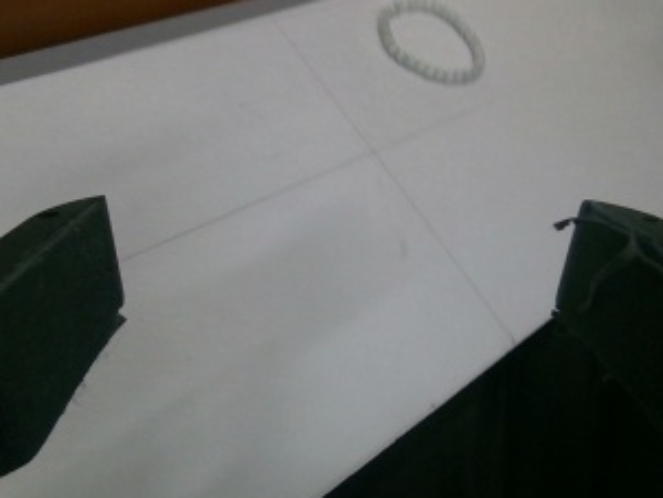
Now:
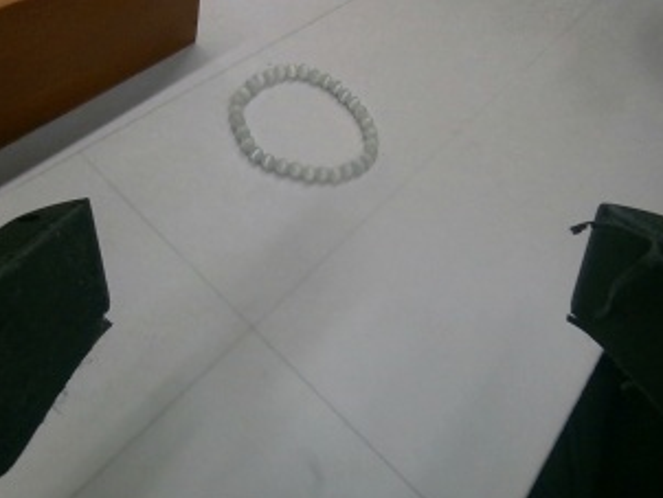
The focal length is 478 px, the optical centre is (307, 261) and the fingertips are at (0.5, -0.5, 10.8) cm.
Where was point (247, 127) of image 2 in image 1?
[390, 30]
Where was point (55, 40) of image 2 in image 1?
out of view
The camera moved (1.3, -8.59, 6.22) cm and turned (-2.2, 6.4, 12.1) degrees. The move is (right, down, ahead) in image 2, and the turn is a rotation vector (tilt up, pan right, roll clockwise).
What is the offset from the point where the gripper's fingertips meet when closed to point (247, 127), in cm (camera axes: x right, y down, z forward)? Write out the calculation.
In image 1: (390, 30)
Lens distortion: small
Without the rotation = (390, 30) rotated by (2.2, -6.4, -12.1) degrees = (285, 2)
Parallax in y = 2 - 127 = -125 px
Pixels from centre = 2 - 261 = -259 px
Depth = (focal length · move down - pixels from centre · move ahead) / parallax = (478 · (-8.59) - (-259) · 6.22) / (-125) = (-4106.02 - (-1610.98)) / (-125) = -2495.04 / (-125) = 20.0 cm
Right of the camera = (x - centre x) · depth / focal length = (247 - 307) · 20.0 / 478 = -2.5 cm
Down from the camera = (y - centre y) · depth / focal length = (127 - 261) · 20.0 / 478 = -5.6 cm
Offset = (right, down, depth) - fingertips = (-2.5, -5.6, 20.0) - (0.5, -0.5, 10.8) = (-3.0, -5.1, 9.2) cm
Would closing now pinch that exact spot? no
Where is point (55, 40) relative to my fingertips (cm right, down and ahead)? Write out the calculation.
In image 1: out of view, so can't triangulate
Estimated depth ≈ 15.5 cm
Right of the camera = (x - centre x) · depth / focal length = (55 - 307) · 15.5 / 478 = -8.2 cm
Down from the camera = (y - centre y) · depth / focal length = (40 - 261) · 15.5 / 478 = -7.2 cm
Offset = (right, down, depth) - fingertips = (-8.2, -7.2, 15.5) - (0.5, -0.5, 10.8) = (-8.7, -6.7, 4.7) cm
Would closing now pinch that exact spot? no
